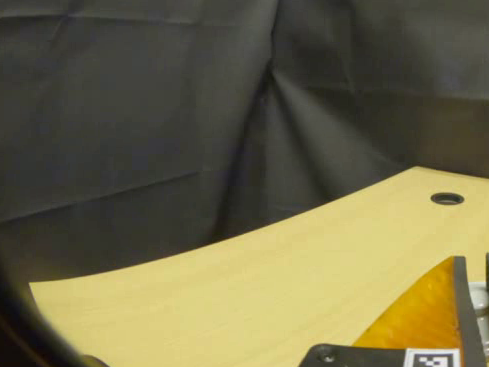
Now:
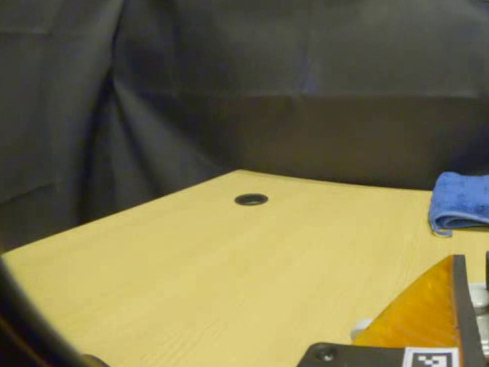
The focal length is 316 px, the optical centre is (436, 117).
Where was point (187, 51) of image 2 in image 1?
[367, 48]
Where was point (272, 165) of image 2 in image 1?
[452, 164]
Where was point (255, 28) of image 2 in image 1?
[449, 31]
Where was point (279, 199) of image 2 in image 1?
[474, 199]
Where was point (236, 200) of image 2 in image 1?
[432, 198]
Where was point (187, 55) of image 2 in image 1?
[367, 52]
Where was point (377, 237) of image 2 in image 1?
out of view
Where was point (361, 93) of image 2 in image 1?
out of view
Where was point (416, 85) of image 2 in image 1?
out of view
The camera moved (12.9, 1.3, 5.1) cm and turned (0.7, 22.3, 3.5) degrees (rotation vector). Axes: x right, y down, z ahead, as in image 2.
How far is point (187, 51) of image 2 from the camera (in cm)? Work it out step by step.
In image 1: (367, 48)
Lens distortion: too large to triangulate
Depth ≈ 51.0 cm
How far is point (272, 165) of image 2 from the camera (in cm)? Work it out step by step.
In image 1: (452, 164)
Lens distortion: too large to triangulate
Depth ≈ 56.6 cm
